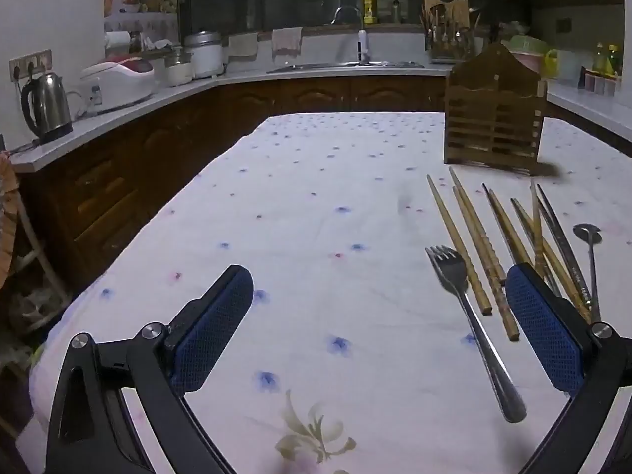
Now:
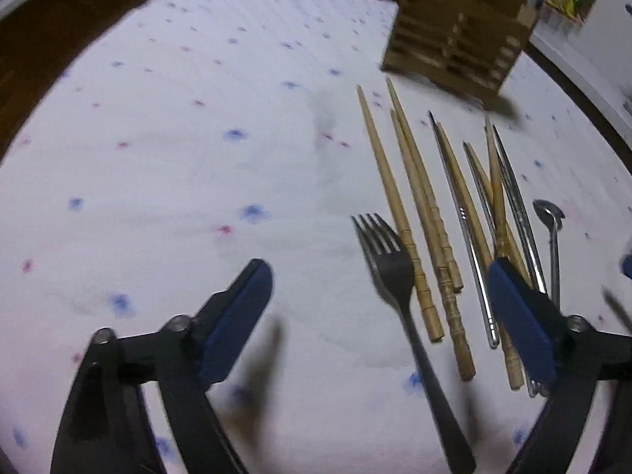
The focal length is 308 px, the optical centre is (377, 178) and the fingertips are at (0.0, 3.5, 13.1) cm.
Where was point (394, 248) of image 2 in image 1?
[451, 257]
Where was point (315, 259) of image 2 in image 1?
[401, 269]
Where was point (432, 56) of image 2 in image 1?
[481, 144]
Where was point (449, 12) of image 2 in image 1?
[487, 105]
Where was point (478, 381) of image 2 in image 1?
[523, 341]
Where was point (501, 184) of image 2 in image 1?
[541, 219]
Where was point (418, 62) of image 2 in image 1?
[471, 151]
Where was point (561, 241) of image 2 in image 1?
[598, 250]
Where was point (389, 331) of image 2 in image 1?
[452, 308]
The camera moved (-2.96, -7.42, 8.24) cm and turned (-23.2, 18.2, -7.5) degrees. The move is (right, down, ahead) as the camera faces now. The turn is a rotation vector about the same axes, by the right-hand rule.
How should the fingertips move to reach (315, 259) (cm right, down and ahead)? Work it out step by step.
Match in image 1: (401, 269)
Lens distortion: small
With the camera's turn undone = (401, 269) rotated by (23.2, -18.2, 7.5) degrees = (298, 137)
Shift in y = 137 − 259 = -122 px
Pixels from centre = 137 − 178 = -41 px
Depth = (focal length × move down − pixels from centre × move ahead) ÷ shift = (308 × (-7.42) − (-41) × 8.24) ÷ (-122) = (-2285.36 − (-337.84)) ÷ (-122) = -1947.52 ÷ (-122) = 16.0 cm
Right of the camera ≈ -3.4 cm
Down from the camera ≈ 4.4 cm
Offset = (right, down, depth) − fingertips = (-3.4, 4.4, 16.0) − (0.0, 3.5, 13.1) = (-3.4, 0.9, 2.9) cm
Between the fingers? no
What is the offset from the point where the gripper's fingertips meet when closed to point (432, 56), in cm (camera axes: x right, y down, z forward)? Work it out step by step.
Match in image 1: (481, 144)
Lens distortion: too large to triangulate
Depth ≈ 31.9 cm
Right of the camera ≈ 6.1 cm
Down from the camera ≈ -13.5 cm
Offset = (right, down, depth) − fingertips = (6.1, -13.5, 31.9) − (0.0, 3.5, 13.1) = (6.1, -17.0, 18.8) cm
Between the fingers? no
